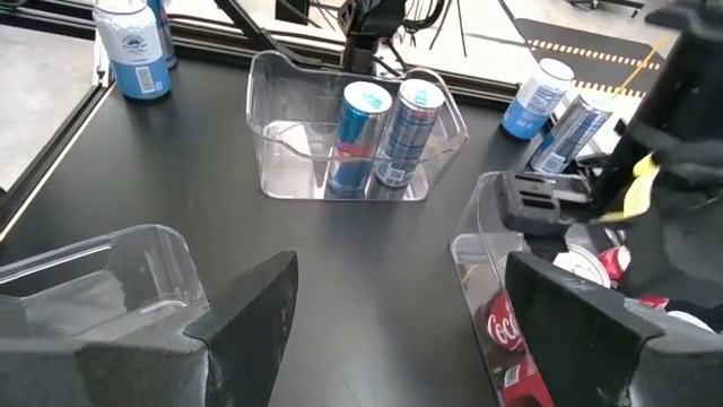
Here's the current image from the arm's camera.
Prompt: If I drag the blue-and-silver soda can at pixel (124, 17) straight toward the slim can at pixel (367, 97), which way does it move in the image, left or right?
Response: right

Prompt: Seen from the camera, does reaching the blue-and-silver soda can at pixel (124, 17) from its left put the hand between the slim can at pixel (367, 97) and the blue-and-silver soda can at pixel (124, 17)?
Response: no

